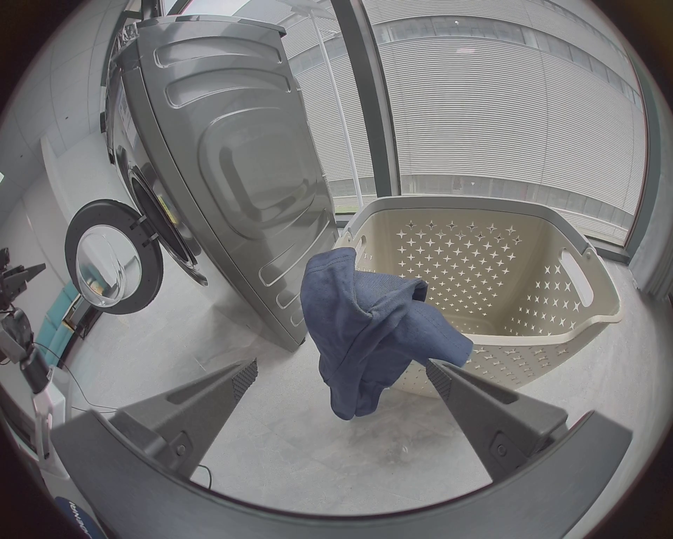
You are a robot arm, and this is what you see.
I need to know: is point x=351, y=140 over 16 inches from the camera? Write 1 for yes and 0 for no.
1
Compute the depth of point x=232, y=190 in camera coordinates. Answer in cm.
27.4 centimetres
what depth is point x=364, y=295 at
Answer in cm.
13.8 centimetres
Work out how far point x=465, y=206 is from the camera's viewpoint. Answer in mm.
279 millimetres
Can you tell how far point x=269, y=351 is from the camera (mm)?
535 millimetres
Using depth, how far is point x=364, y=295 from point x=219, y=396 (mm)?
111 millimetres
